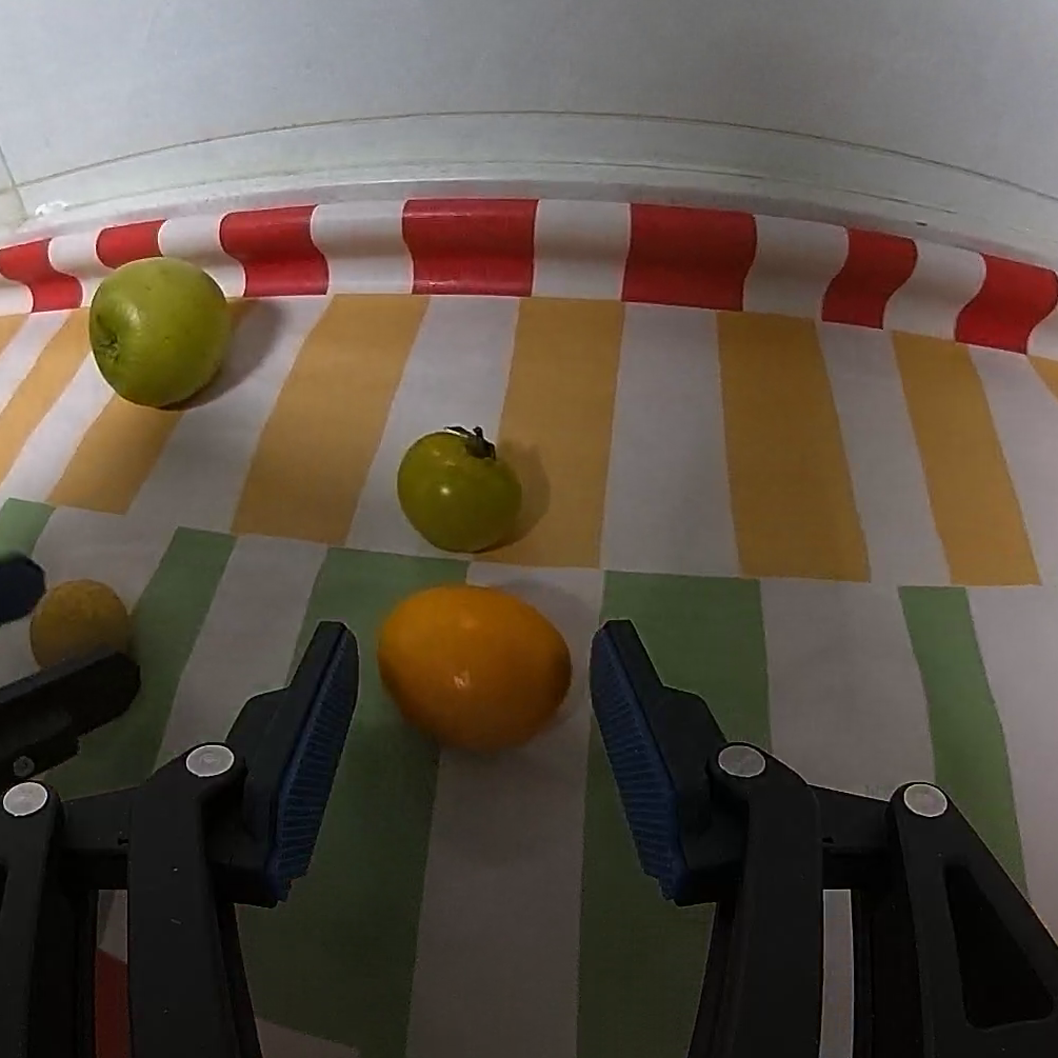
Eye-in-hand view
Prompt: The orange fruit near (x=473, y=662) is the goal; which way does the green apple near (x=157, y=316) move relative to the camera: farther or closer?
Response: Closer.

Prompt: To put the orange fruit near (x=473, y=662) where the green apple is, should it go right or left in the photo?
Response: Left.

Prompt: Would you say the orange fruit near (x=473, y=662) is wider than 0.02 m? Reply YES or NO.
Response: YES.

Prompt: Regarding the picture, is the green apple down or up from the orange fruit near (x=473, y=662)?
Response: Up.

